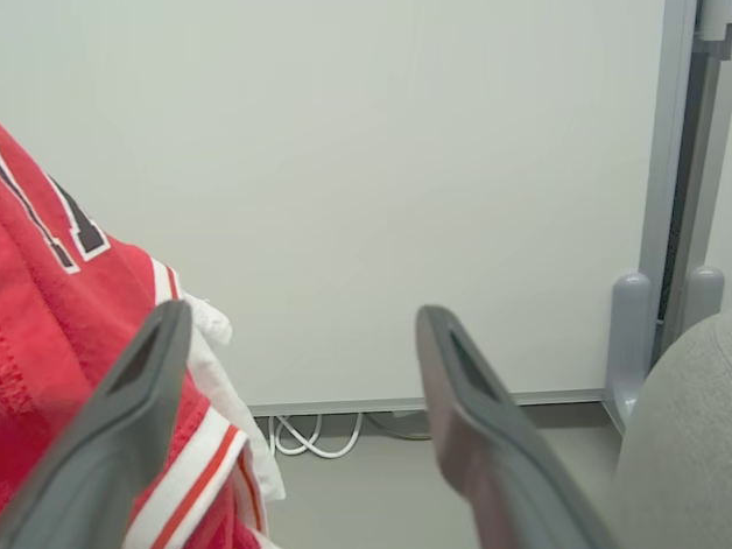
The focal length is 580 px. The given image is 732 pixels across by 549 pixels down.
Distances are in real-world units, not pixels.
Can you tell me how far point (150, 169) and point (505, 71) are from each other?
1.304 feet

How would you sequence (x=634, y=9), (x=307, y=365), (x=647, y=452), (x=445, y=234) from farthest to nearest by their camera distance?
(x=307, y=365), (x=445, y=234), (x=634, y=9), (x=647, y=452)

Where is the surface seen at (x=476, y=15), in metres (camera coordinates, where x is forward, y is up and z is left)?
(0.569, 0.250, -0.104)

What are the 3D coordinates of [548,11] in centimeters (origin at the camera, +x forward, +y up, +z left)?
(56.7, 25.2, -17.2)

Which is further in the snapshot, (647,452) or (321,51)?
(321,51)

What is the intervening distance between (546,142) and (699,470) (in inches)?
14.53

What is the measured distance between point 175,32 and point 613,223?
51.5 centimetres

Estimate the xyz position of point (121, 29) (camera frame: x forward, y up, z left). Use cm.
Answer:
(57.5, 25.6, 25.5)

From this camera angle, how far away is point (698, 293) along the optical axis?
0.695 meters

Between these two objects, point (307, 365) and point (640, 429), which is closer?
point (640, 429)

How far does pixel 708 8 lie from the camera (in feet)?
1.875

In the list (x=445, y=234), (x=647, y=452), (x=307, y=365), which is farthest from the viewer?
(x=307, y=365)

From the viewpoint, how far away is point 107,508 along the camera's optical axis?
2.40 inches

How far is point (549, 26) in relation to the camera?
0.573 m

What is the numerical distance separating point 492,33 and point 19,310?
555mm

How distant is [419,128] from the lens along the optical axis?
0.616 m

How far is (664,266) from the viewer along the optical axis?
702 mm

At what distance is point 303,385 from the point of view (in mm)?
766

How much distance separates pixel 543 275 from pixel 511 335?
86 mm

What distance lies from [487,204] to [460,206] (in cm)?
2.9

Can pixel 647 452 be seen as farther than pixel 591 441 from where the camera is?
No

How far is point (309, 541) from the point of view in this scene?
0.671 metres

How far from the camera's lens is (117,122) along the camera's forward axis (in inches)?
24.28
